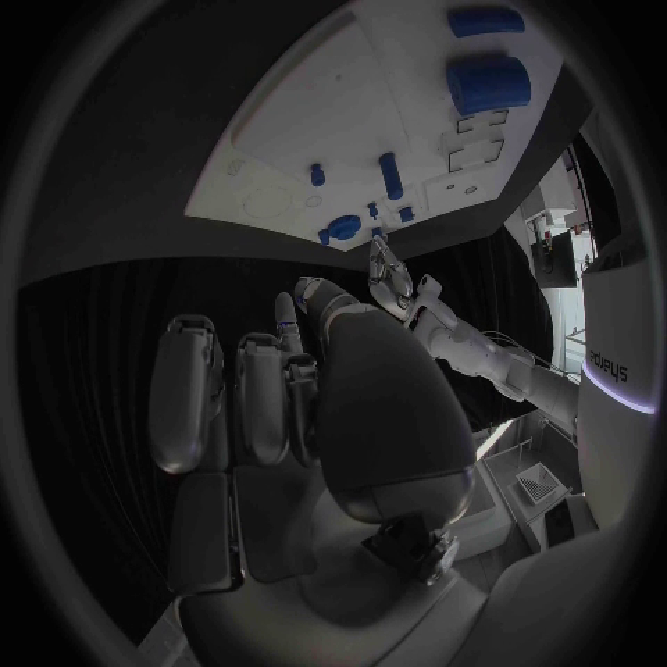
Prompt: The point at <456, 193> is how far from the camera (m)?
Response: 0.240 m.

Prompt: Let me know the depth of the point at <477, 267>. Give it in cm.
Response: 103.0 cm.

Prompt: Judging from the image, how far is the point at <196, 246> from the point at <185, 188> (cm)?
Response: 12.5 cm.

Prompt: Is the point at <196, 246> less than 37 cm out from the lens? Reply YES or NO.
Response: YES.

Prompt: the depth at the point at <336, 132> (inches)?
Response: 4.5 in.

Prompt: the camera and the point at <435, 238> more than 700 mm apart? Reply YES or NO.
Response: NO.

